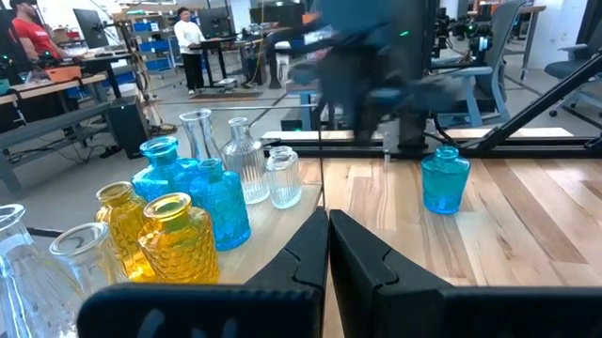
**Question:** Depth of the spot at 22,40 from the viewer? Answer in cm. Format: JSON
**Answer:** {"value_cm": 310.3}

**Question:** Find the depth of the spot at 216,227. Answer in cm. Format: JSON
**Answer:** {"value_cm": 37.4}

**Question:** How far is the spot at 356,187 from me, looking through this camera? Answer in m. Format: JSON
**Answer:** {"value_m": 0.582}

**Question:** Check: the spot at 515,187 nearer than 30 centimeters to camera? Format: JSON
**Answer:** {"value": false}

